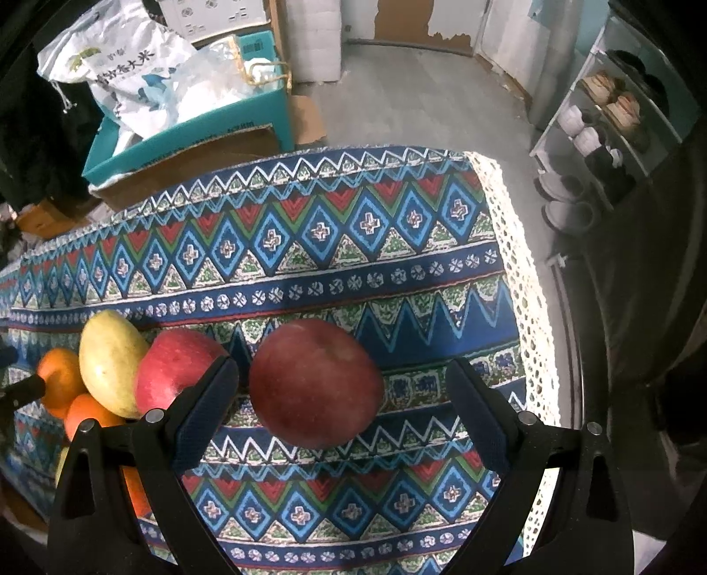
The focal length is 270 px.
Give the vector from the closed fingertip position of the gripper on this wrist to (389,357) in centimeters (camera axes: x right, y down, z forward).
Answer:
(3.0, 1.0, 4.6)

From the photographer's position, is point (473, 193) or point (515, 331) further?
point (473, 193)

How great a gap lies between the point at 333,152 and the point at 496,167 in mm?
146

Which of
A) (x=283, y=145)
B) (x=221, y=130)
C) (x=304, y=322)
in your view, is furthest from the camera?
(x=283, y=145)

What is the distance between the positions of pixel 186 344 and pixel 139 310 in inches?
4.12

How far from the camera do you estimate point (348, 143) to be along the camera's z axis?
714mm

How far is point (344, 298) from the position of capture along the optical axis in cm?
18.9

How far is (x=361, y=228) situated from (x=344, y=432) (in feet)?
0.45

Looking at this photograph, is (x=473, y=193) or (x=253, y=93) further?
(x=253, y=93)

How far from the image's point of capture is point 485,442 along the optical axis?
7.0 centimetres

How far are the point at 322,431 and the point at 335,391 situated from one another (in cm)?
2.1

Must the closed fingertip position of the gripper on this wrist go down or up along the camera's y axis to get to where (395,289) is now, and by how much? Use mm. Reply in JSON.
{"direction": "up", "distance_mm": 34}

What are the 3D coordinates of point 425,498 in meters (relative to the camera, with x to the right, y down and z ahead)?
(0.058, 0.146, 0.140)

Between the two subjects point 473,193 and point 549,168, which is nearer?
point 473,193

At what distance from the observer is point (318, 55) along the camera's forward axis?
699 millimetres

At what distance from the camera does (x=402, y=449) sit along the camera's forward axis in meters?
0.15

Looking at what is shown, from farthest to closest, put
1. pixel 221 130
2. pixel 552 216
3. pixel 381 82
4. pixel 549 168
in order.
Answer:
pixel 381 82 → pixel 549 168 → pixel 552 216 → pixel 221 130

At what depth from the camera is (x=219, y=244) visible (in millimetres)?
196

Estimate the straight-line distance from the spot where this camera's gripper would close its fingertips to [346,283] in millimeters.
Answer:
72

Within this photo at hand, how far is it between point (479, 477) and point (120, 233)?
0.35m

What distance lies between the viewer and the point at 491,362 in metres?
0.16

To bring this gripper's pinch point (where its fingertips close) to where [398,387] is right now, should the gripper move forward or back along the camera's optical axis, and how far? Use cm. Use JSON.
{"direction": "forward", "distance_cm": 3.8}

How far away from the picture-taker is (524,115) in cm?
81.9

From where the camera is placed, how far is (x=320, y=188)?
19.8cm

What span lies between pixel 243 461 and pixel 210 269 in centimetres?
14.6

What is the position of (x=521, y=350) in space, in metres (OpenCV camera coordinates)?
(0.121, 0.043, 0.152)

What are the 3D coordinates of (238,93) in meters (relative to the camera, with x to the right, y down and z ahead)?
(-0.145, -0.270, 0.294)
